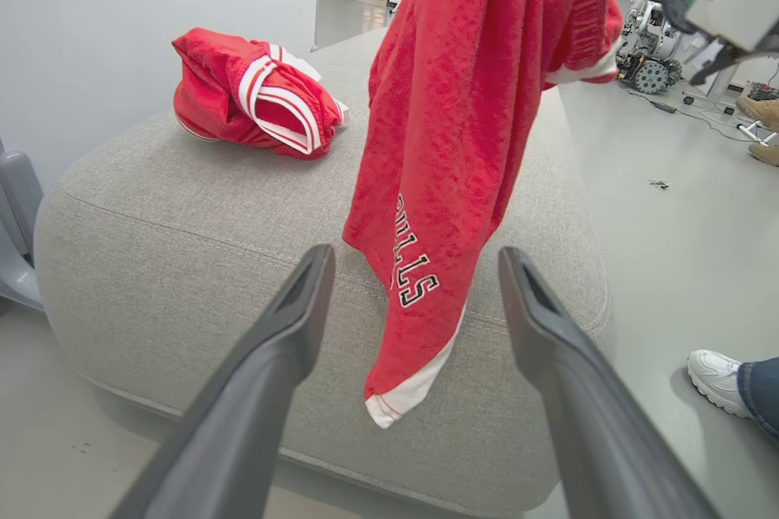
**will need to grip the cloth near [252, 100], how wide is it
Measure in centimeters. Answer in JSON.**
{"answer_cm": 9.1}

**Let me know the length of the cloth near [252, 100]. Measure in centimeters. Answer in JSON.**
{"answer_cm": 14.3}

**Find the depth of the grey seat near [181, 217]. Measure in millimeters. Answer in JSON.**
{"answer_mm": 343}

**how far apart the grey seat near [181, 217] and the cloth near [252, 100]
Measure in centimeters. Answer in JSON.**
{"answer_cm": 11.7}

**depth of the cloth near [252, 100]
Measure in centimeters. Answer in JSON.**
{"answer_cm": 33.4}

